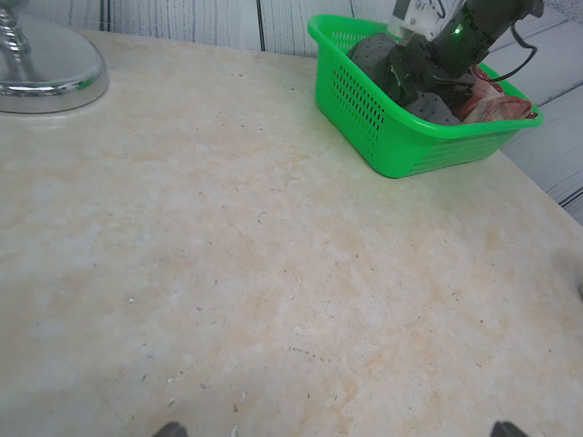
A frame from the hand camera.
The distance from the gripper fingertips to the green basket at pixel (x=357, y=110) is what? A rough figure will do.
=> Distance from the claw tips to the green basket is estimated at 15 inches.
